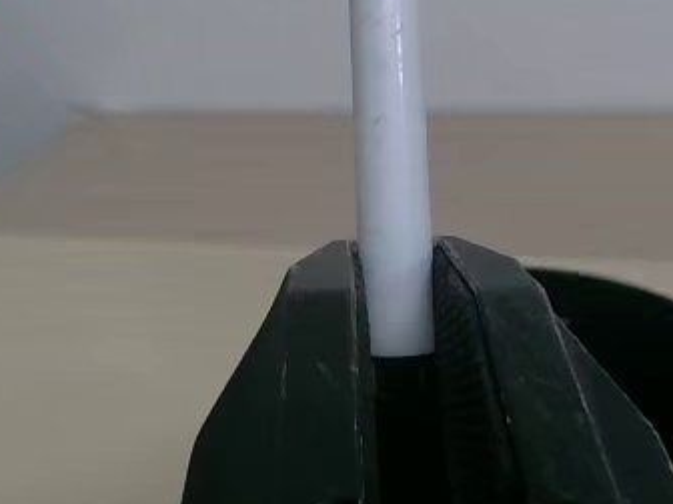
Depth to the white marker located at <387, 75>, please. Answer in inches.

3.7 in

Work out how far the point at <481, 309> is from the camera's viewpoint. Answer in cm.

7.4 cm

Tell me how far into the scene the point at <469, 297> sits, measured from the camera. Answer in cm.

7.7 cm

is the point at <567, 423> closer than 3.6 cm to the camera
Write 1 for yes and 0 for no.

0

